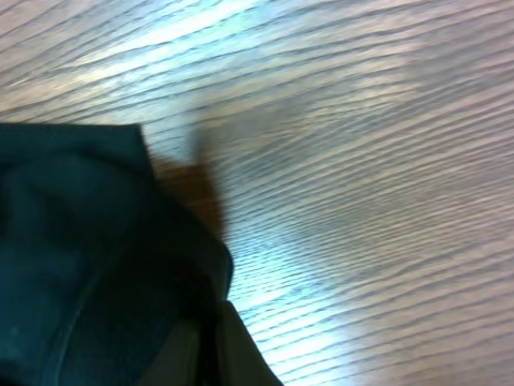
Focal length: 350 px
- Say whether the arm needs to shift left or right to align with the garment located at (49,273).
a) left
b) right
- a)
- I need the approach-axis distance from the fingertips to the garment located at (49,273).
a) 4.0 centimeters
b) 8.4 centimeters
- b)
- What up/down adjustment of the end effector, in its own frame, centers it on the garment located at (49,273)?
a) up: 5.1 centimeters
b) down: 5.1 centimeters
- b)
